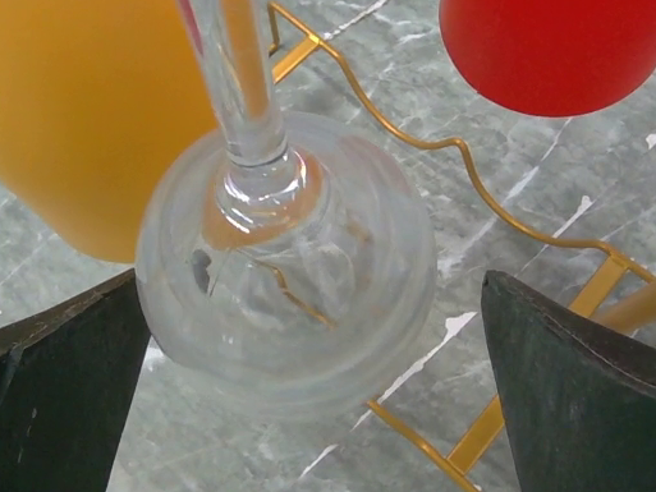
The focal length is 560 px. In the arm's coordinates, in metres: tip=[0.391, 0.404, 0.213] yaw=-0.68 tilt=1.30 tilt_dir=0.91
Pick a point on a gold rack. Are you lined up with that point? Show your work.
Gold rack: at (620, 265)
Where the gripper would land, going straight down: (317, 280)
Offset right in the image ≈ 0.170 m
Offset up in the image ≈ 0.069 m
Image right, in the arm's axes = (cos(yaw), sin(yaw)) = (cos(-0.68), sin(-0.68)) = (0.778, -0.629)
Image up, in the arm's axes = (-sin(yaw), cos(yaw)) = (0.629, 0.778)
Move = offset right × image right + offset up × image up = 0.170 × (0.778, -0.629) + 0.069 × (0.629, 0.778) = (0.176, -0.053) m
New position = tip + move = (0.391, 0.404) + (0.176, -0.053) = (0.567, 0.351) m
Length of the move = √(0.176² + (-0.053)²) = 0.184 m
Lined up (within 0.02 m)? 0.184 ≥ 0.02, so no
